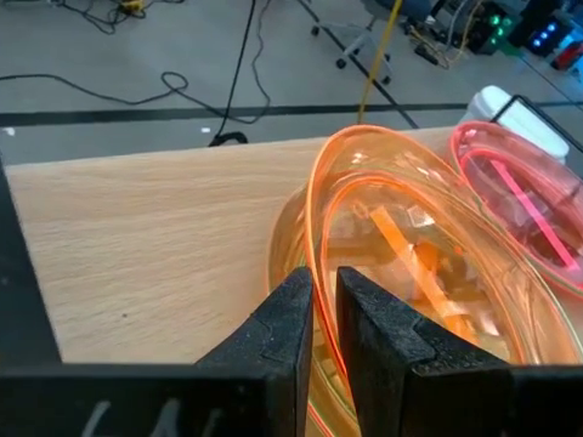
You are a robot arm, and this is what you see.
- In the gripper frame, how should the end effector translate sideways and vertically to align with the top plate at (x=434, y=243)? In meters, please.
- Shift 0.063 meters right and 0.023 meters down.
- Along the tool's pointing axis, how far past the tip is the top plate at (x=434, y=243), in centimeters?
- That'd be 8.8 centimeters.
